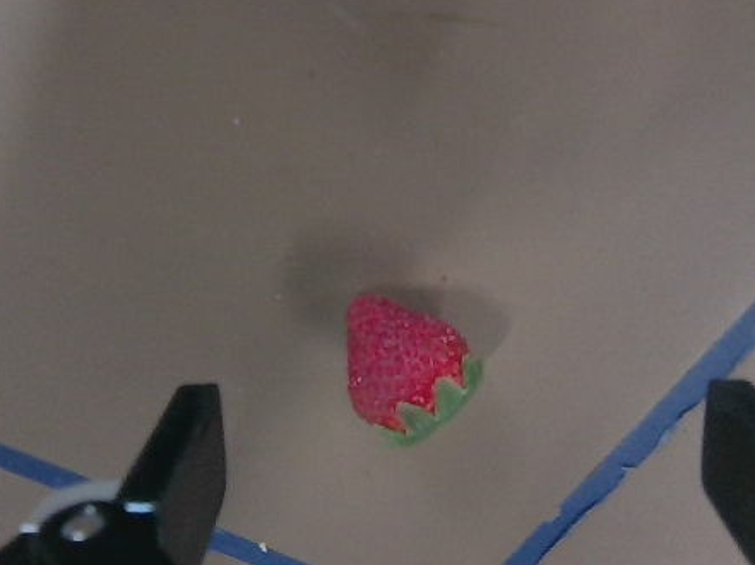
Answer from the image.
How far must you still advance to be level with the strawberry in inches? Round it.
1 in

